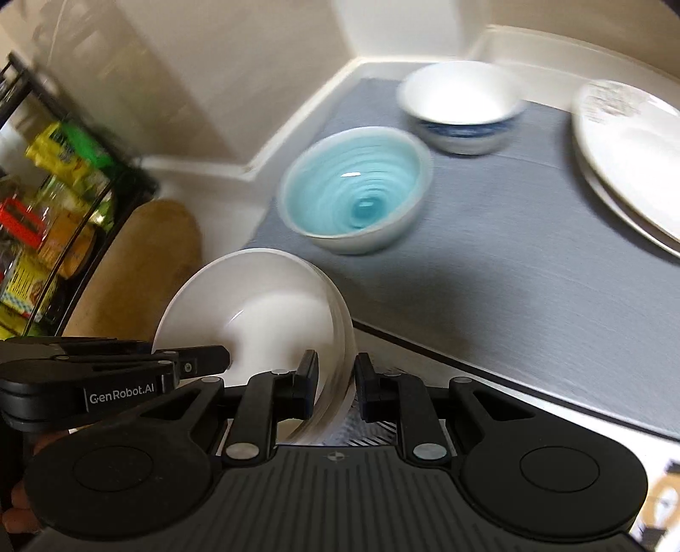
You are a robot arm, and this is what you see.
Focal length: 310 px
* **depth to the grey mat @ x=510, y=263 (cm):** 22.0
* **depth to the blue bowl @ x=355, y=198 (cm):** 29.1
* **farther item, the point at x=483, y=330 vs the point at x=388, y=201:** point at x=388, y=201
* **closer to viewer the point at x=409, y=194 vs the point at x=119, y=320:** point at x=409, y=194
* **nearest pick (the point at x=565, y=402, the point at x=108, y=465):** point at x=108, y=465
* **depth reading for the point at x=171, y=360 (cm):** 14.6
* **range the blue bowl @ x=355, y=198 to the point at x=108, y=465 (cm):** 28.0
